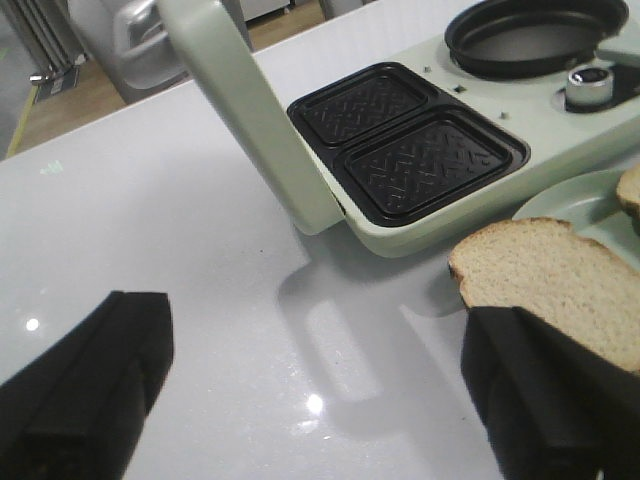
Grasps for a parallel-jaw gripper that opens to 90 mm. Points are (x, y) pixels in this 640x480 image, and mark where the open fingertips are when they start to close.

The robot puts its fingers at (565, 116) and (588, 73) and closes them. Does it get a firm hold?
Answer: Yes

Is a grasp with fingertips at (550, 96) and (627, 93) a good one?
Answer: Yes

